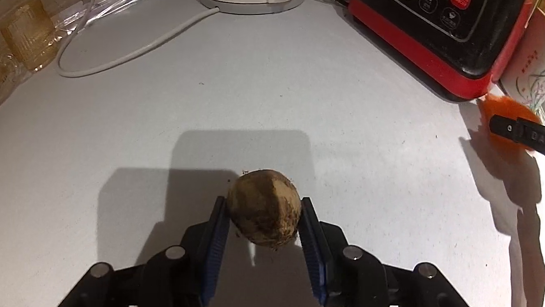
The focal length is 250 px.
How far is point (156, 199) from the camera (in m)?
0.150
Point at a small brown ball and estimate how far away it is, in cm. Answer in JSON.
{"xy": [263, 202], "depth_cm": 9.6}
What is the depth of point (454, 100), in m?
0.205
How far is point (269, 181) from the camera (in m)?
0.103
